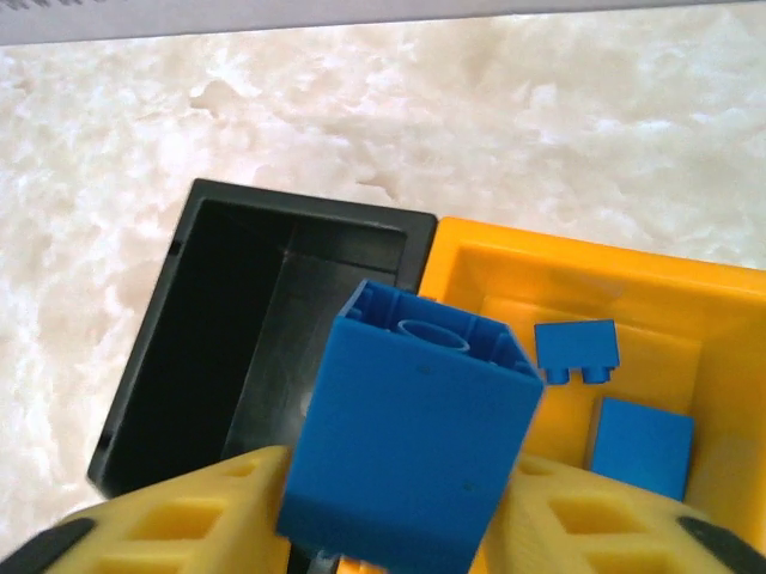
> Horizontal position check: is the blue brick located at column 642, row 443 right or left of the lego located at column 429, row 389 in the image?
right
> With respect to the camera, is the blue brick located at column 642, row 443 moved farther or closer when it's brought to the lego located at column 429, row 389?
closer
